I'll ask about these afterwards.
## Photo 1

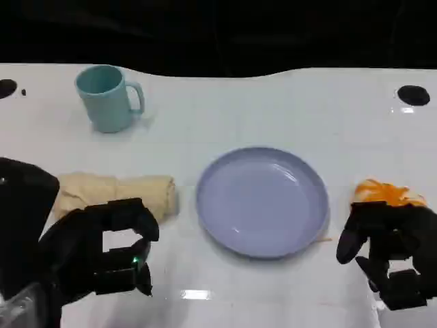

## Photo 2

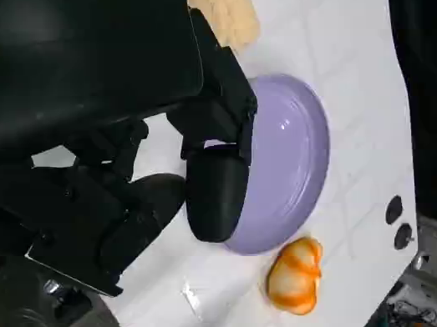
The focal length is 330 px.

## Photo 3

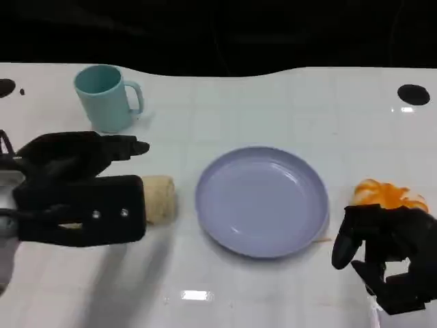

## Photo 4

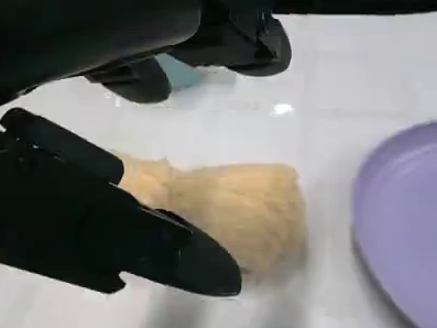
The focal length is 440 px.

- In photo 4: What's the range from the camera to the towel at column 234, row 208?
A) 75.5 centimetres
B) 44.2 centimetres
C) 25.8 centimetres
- C) 25.8 centimetres
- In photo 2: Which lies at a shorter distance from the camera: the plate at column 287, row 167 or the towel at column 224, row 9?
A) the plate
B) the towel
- B) the towel
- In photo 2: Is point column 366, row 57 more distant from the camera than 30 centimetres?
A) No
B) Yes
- B) Yes
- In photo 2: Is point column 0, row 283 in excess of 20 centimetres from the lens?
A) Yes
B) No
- A) Yes
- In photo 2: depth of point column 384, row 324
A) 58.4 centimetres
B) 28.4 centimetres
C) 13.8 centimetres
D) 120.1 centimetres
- D) 120.1 centimetres
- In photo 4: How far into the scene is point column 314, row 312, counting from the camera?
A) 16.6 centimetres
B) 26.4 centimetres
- B) 26.4 centimetres
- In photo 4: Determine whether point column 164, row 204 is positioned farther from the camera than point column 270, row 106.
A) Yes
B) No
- B) No
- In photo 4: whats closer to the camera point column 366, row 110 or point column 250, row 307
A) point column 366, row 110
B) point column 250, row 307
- B) point column 250, row 307
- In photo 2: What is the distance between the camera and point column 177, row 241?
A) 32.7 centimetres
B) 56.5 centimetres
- A) 32.7 centimetres
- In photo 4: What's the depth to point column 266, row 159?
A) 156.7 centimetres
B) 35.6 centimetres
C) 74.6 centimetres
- B) 35.6 centimetres
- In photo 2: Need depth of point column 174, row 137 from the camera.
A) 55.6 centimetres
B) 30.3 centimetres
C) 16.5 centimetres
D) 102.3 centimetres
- B) 30.3 centimetres
